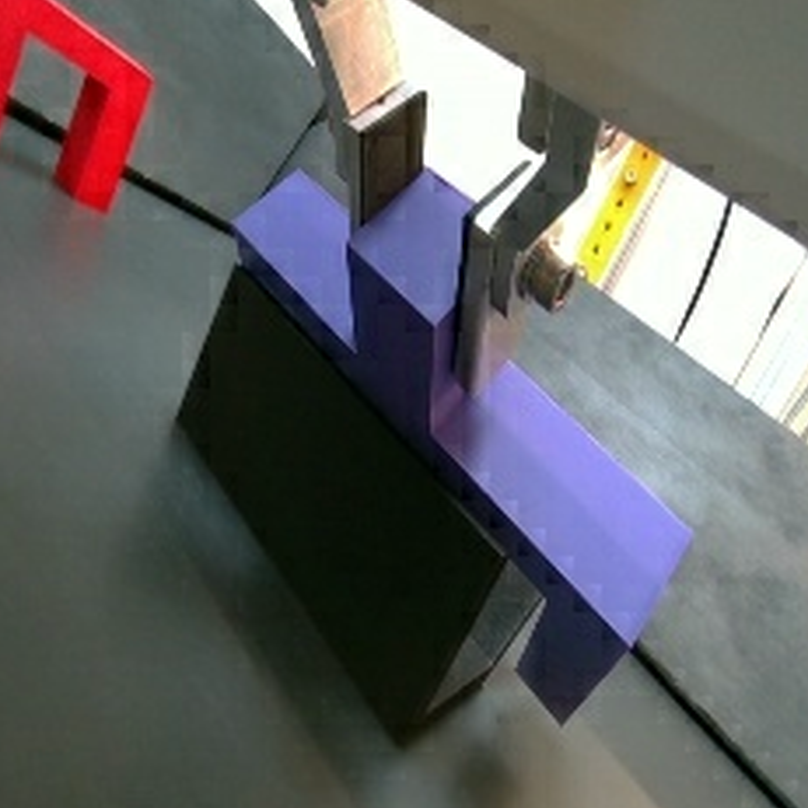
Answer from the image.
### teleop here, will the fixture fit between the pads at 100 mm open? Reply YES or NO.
YES

